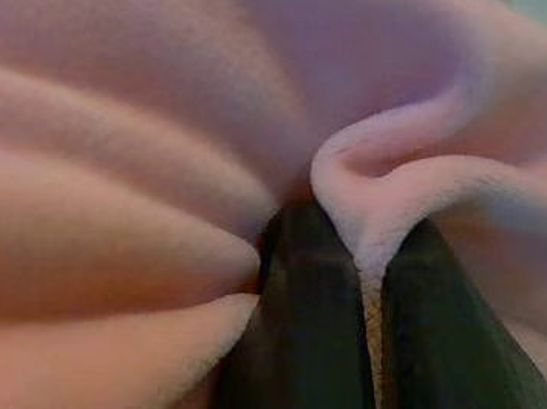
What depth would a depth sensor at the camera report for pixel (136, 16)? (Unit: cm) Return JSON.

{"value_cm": 7}

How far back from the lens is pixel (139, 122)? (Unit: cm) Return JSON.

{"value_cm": 8}

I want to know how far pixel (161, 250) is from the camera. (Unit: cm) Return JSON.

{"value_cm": 7}

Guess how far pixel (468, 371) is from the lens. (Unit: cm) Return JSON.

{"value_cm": 6}

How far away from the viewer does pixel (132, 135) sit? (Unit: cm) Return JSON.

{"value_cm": 7}

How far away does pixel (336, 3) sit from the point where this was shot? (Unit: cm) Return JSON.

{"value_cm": 8}

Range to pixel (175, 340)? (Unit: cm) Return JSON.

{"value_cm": 7}

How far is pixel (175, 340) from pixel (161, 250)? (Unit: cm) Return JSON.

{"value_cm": 1}

